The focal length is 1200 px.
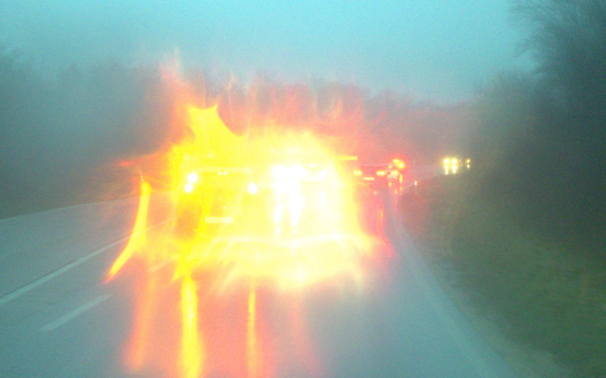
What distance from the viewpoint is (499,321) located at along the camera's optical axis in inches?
489

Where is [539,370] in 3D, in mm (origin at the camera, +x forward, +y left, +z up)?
(9465, -1874, -1426)

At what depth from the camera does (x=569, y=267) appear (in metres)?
18.0

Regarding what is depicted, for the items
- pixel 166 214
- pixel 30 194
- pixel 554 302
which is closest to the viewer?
pixel 554 302

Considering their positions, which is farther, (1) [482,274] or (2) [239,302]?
(2) [239,302]

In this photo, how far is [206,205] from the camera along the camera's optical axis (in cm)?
2104

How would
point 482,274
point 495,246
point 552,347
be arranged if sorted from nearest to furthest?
point 552,347
point 482,274
point 495,246

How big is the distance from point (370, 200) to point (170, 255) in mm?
36693

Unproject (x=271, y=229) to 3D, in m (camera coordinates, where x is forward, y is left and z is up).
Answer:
(21.12, 0.55, -0.72)

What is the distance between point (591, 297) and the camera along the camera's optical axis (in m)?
13.5

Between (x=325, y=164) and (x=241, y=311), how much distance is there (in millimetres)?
51571

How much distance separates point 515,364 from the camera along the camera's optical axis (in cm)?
984

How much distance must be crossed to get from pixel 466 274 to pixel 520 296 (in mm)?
3473

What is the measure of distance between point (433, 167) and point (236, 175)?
115 feet

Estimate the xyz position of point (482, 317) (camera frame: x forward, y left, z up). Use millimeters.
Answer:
(12696, -1904, -1353)

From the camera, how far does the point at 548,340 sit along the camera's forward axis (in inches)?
440

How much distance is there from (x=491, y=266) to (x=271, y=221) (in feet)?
14.1

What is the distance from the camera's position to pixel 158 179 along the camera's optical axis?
5750 centimetres

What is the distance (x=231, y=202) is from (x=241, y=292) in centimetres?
158

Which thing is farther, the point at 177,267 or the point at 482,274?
the point at 177,267

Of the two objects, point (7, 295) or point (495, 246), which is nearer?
point (7, 295)

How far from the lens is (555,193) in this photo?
1347 inches

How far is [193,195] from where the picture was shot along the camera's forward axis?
21.0 meters
